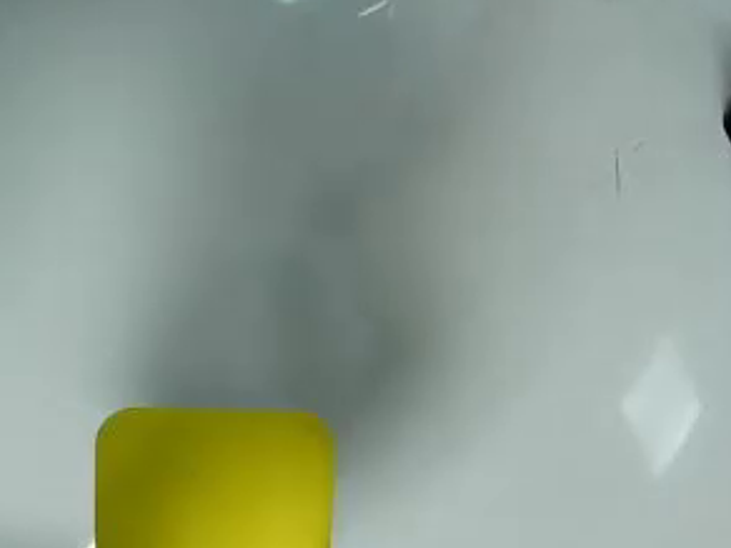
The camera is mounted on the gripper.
[request] What depth does the camera see pixel 206,366 at? Roughly is fine.
[reply] 7 inches.
[request] Please report the distance between the lens and pixel 491,146. Roughly is fine.
[reply] 8 inches.
[request] Estimate how far from the lens pixel 158,238 is. Roughly is fine.
[reply] 7 inches.
[request] How far are pixel 491,146 and pixel 206,366 from each other? Roughly is fine.
[reply] 6 inches.
